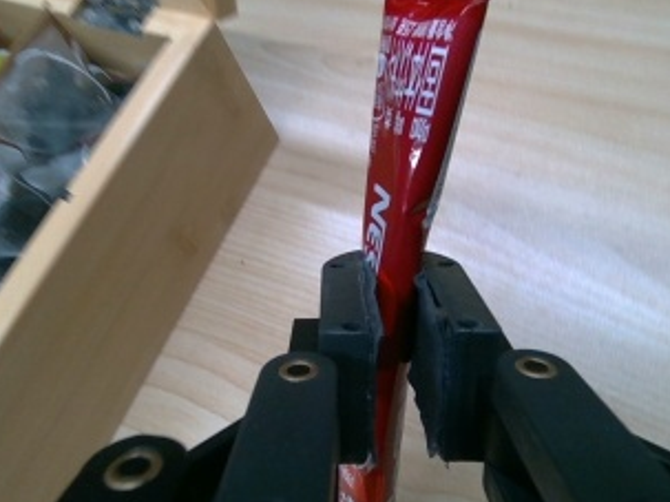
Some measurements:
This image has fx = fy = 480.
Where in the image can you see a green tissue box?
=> no green tissue box in this image
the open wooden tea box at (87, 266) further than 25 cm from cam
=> no
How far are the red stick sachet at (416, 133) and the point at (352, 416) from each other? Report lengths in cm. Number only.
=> 4.7
